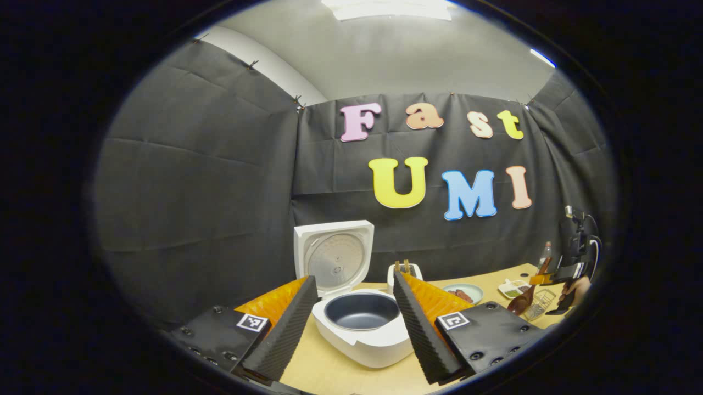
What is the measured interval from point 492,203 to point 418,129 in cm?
72.6

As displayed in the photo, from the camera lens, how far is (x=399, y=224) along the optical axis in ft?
3.19

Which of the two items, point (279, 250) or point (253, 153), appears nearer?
point (253, 153)

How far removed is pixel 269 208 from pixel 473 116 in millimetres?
1547

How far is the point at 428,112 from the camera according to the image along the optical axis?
3.265 feet

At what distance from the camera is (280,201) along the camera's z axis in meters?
1.06

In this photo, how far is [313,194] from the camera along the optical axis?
3.679ft

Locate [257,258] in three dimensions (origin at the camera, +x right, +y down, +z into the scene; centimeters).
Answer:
(-51.2, 35.7, 80.5)

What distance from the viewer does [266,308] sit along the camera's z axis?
3.23 inches

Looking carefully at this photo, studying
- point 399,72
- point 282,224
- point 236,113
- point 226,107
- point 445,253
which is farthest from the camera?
point 399,72

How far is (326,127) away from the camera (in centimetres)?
120.1

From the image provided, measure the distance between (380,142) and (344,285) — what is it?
0.94m

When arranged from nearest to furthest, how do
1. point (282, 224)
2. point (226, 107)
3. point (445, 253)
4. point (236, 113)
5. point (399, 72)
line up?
1. point (226, 107)
2. point (236, 113)
3. point (445, 253)
4. point (282, 224)
5. point (399, 72)

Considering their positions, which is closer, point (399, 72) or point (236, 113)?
point (236, 113)

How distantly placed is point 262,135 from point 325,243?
88.2 centimetres

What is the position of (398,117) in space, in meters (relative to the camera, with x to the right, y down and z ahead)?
(0.319, -0.653, 1.060)

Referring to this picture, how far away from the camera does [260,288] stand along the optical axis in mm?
760

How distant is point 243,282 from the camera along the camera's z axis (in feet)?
2.20

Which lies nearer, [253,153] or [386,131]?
[253,153]

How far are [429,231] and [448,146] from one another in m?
0.61

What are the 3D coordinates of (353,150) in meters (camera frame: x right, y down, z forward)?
(0.011, -0.369, 1.108)

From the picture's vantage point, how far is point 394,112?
1.07m

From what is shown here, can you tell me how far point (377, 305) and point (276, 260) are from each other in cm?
69.5
